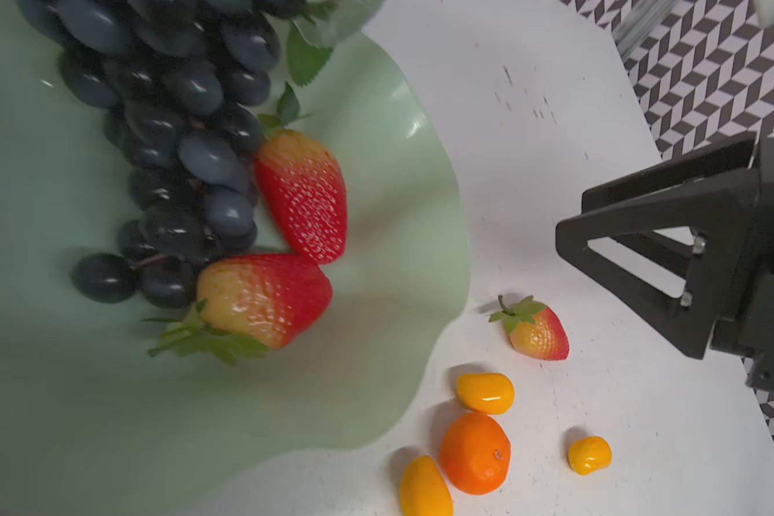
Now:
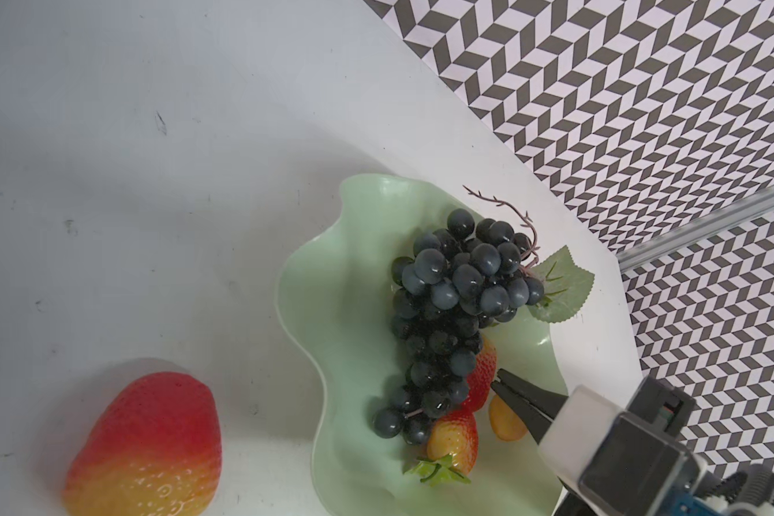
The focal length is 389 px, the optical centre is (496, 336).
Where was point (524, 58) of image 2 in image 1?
out of view
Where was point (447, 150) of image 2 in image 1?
out of view
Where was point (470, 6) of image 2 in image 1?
out of view
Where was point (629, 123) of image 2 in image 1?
out of view
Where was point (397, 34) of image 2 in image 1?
out of view
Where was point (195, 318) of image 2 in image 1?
out of view
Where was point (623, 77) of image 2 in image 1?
out of view
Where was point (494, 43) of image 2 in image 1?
out of view
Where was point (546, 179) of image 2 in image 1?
out of view
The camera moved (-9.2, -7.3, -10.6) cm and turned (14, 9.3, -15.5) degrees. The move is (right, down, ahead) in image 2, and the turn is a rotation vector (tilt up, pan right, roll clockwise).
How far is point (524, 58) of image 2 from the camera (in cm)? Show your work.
In image 1: out of view, so can't triangulate
Depth by eye ≈ 43.0 cm
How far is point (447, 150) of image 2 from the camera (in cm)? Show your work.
In image 1: out of view, so can't triangulate
Depth by eye ≈ 39.4 cm
